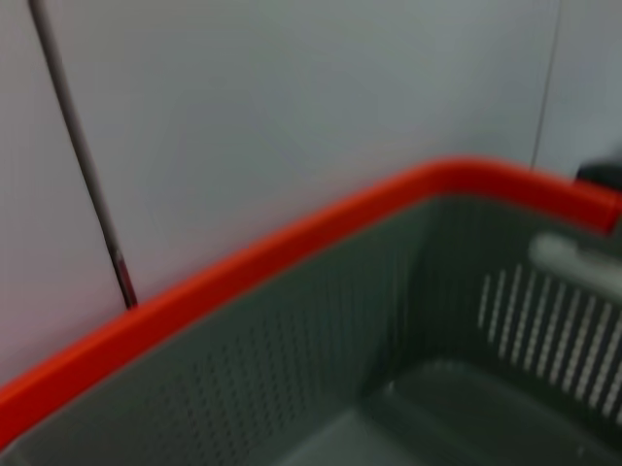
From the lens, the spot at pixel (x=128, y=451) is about 32.3 cm away.
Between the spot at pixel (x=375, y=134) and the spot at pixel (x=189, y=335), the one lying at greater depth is the spot at pixel (x=375, y=134).
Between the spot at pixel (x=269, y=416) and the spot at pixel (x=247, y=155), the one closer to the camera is the spot at pixel (x=247, y=155).
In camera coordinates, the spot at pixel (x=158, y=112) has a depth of 28.0 cm.
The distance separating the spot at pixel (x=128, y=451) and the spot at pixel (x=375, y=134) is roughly 24.1 cm.
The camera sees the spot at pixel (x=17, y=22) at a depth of 22.9 cm.
